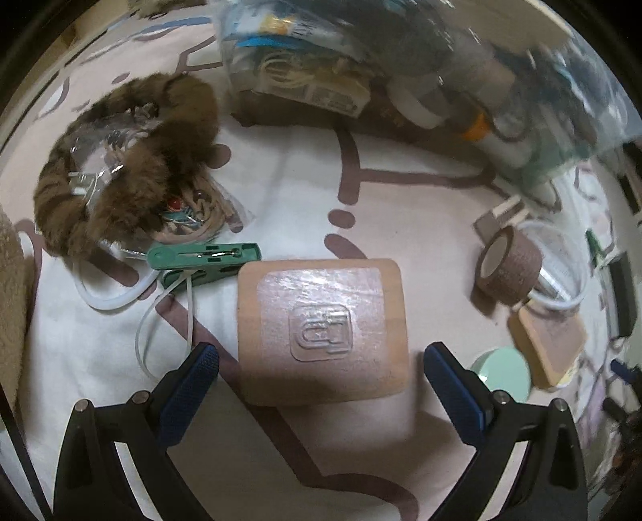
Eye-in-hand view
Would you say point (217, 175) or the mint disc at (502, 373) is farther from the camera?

point (217, 175)

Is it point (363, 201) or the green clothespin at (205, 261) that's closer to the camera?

green clothespin at (205, 261)

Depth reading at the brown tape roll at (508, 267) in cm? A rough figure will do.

10

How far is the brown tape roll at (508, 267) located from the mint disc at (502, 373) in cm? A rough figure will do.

6

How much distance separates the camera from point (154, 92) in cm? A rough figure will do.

11

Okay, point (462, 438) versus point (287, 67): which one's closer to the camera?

point (462, 438)

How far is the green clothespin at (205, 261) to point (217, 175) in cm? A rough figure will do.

7

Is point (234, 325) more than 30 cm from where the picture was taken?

no

